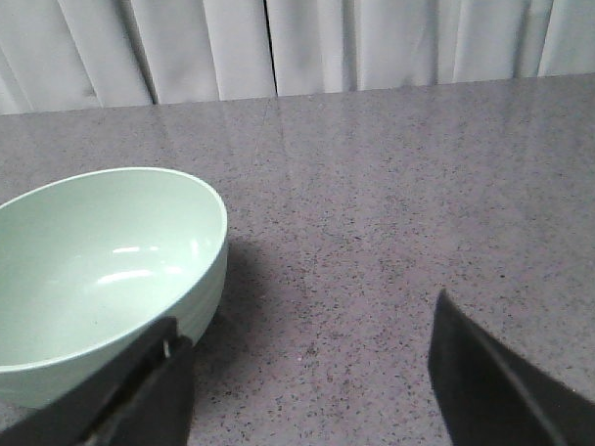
The spot at pixel column 539, row 382 from the spot at pixel column 484, row 71, distance? Report lengths in cm. Answer in a sentence.
Answer: The distance is about 71.6cm.
How far away from the viewer does the spot at pixel column 484, row 71 sit? Report lengths in cm. Answer in a sentence.
Answer: The spot at pixel column 484, row 71 sits about 70.9cm away.
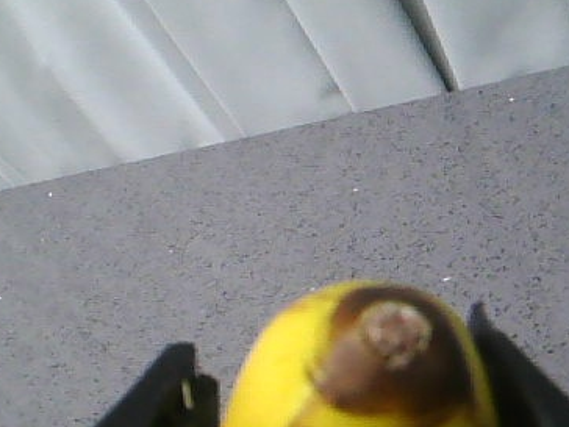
The spot at pixel column 410, row 416 from the spot at pixel column 10, row 227, distance? Report lengths in cm. Answer in a sentence.
Answer: The distance is about 78.0cm.
How far away from the viewer does the spot at pixel column 232, row 377 sit? Report lengths in cm. Answer in a sentence.
Answer: The spot at pixel column 232, row 377 sits about 49.3cm away.
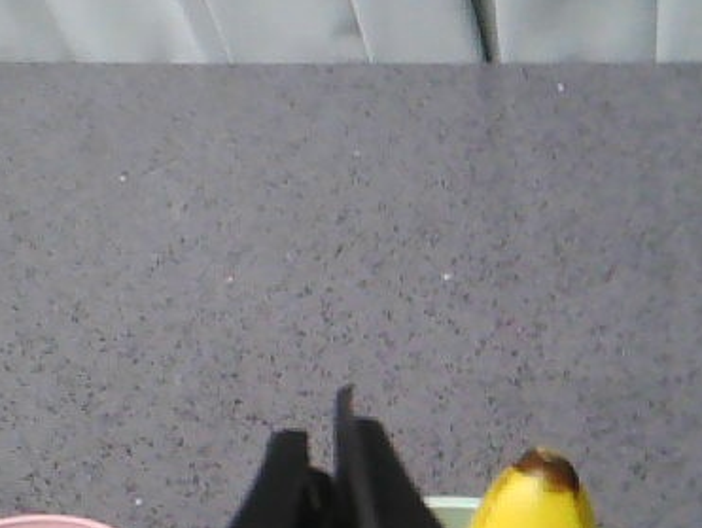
The spot at pixel column 118, row 80 from the spot at pixel column 271, row 271, distance? Report lengths in cm. Answer in a sentence.
Answer: The distance is about 29.2cm.
How far away from the viewer does the spot at pixel column 212, row 108 sit? Report lengths in cm. Answer in a sentence.
Answer: The spot at pixel column 212, row 108 sits about 67.1cm away.
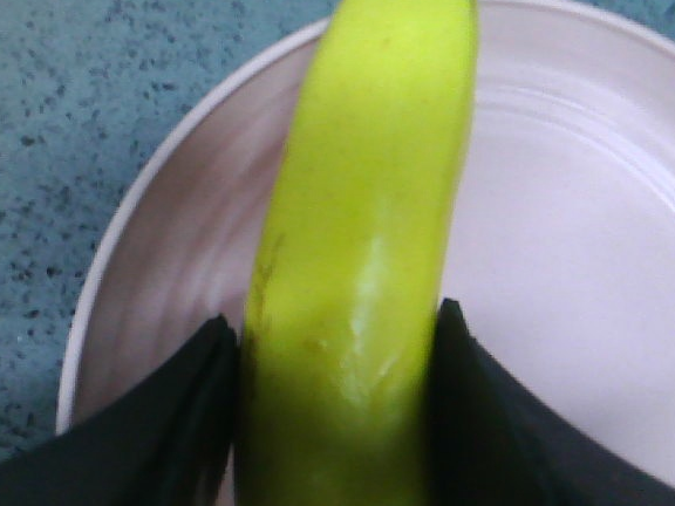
The spot at pixel column 536, row 131 from the spot at pixel column 643, row 347, distance? Report lengths in cm. Answer in a sentence.
Answer: The distance is about 6.4cm.
How far away from the viewer does the spot at pixel column 430, row 319 sit? Report lengths in cm. Answer in a sentence.
Answer: The spot at pixel column 430, row 319 sits about 11.2cm away.
